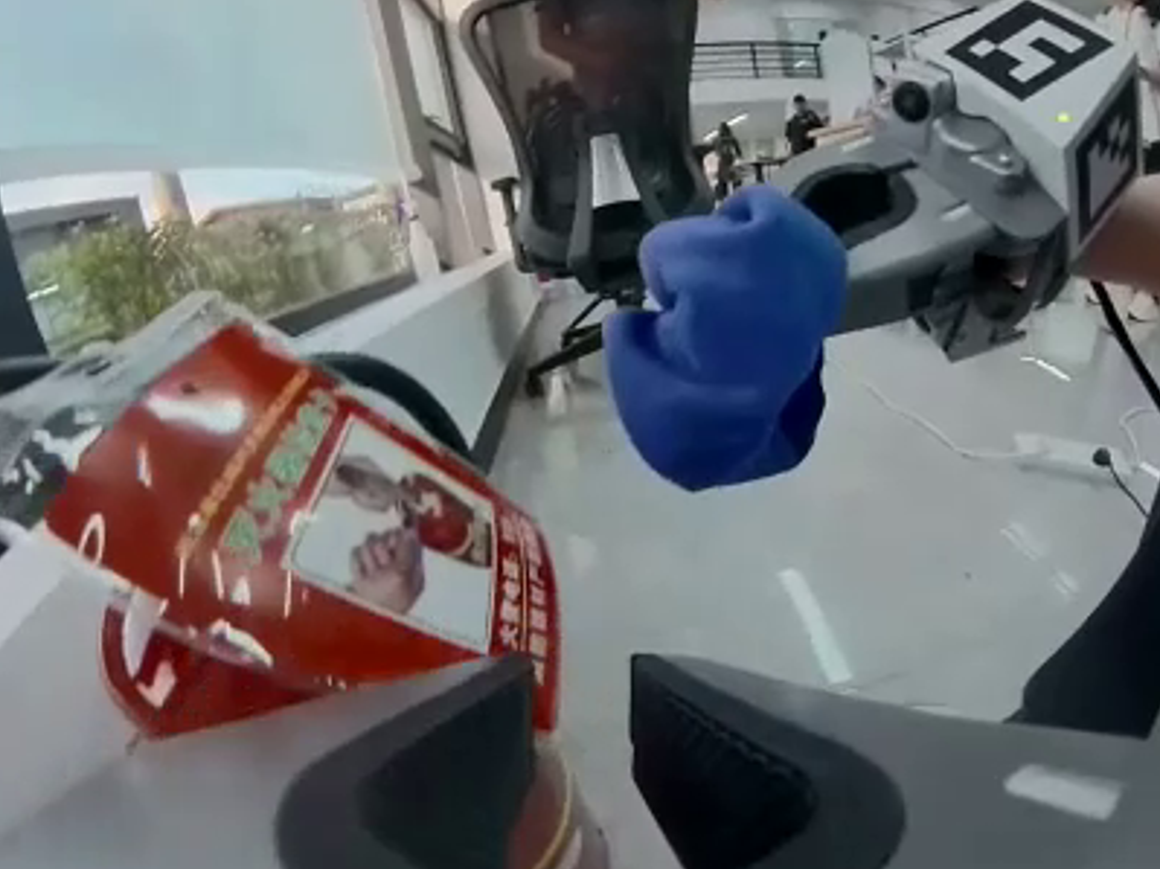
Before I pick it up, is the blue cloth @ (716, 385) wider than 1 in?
Yes

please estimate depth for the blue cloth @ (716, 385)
4.9 in

